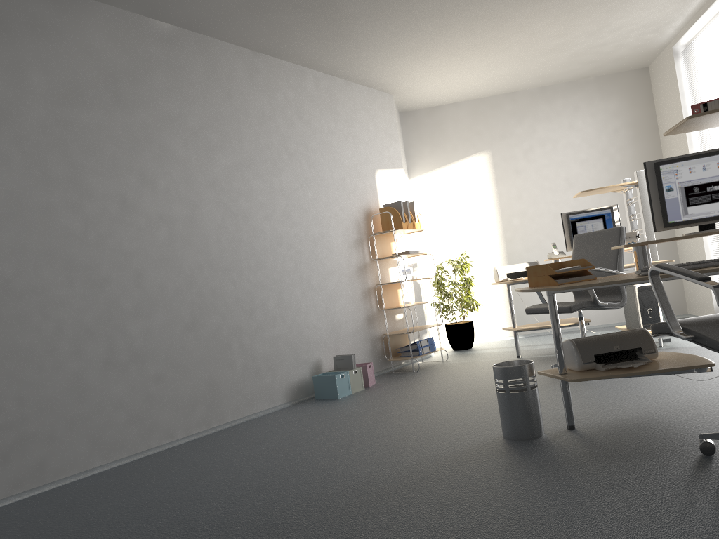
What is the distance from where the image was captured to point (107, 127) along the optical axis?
4.06m

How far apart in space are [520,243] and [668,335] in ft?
17.1

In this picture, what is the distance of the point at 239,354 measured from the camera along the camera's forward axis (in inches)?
185

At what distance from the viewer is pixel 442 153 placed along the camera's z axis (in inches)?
306

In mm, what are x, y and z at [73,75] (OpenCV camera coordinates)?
(-1800, -1221, 3917)

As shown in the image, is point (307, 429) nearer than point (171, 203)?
Yes

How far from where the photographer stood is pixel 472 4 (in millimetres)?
4995

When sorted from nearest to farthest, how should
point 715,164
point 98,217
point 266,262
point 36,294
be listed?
point 715,164, point 36,294, point 98,217, point 266,262

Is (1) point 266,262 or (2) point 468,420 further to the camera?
(1) point 266,262

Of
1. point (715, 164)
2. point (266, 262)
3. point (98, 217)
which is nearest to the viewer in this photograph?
point (715, 164)

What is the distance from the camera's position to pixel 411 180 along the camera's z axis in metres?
7.82

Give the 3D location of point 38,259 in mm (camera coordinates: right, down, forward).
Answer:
(-1847, -59, 3587)

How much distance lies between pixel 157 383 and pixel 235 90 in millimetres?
2427

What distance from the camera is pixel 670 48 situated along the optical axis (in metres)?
6.65

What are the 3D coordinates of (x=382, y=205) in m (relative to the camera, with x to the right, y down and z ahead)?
(0.24, -0.67, 6.59)

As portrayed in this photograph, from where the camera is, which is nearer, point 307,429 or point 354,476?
point 354,476

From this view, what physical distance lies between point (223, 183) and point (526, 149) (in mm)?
4242

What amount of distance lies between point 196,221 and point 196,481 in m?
2.02

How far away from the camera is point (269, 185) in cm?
523

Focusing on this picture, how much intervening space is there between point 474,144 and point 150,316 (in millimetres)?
4907

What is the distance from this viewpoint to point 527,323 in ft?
24.9

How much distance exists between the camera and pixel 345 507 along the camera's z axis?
2478 mm

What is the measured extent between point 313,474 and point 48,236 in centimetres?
209
